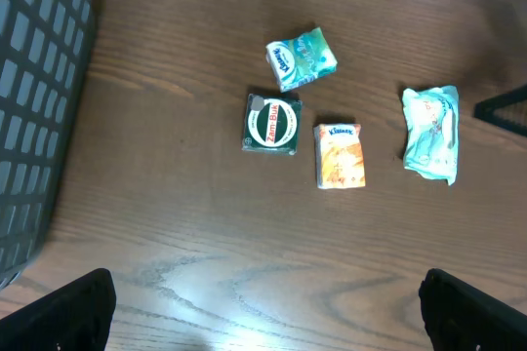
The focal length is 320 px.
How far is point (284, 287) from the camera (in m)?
0.374
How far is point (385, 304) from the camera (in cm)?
38.3
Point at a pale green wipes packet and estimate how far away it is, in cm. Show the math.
Location: (300, 58)
Edges: (273, 69), (328, 46)
Span in pixels = sqrt((328 - 273)**2 + (69 - 46)**2) = 60 px
True span ~ 6.9 cm
Depth = focal length * true span / span in pixels = 320 * 6.9 / 60 = 36.8 cm
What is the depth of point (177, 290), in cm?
36.2
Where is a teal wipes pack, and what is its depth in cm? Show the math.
Location: (430, 105)
Edges: (430, 89), (430, 178)
Span in pixels = 178 - 89 = 89 px
True span ~ 11.1 cm
Depth = focal length * true span / span in pixels = 320 * 11.1 / 89 = 39.9 cm
